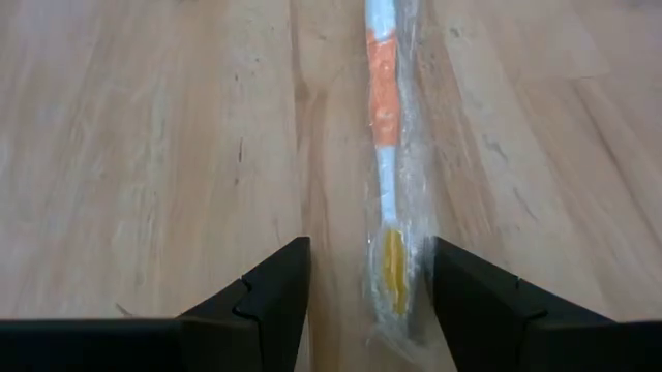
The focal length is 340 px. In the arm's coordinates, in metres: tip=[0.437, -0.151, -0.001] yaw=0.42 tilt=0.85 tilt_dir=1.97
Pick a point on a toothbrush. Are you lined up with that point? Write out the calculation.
Toothbrush: pixel (385, 55)
Spot straight below the gripper: (363, 250)
Error right in the picture ≈ 0.012 m
Error up in the picture ≈ 0.086 m
Picture right, in the arm's axes = (cos(yaw), sin(yaw)) = (cos(0.42), sin(0.42)) = (0.913, 0.408)
Picture up, in the arm's axes = (-sin(yaw), cos(yaw)) = (-0.408, 0.913)
Move = error right · picture right + error up · picture up = 0.012 · (0.913, 0.408) + 0.086 · (-0.408, 0.913) = (-0.024, 0.083) m
Goal = tip + move = (0.437, -0.151) + (-0.024, 0.083) = (0.413, -0.068) m
Distance to move = √((-0.024)² + 0.083²) = 0.086 m
Lined up (within 0.02 m)? 0.086 ≥ 0.02, so no
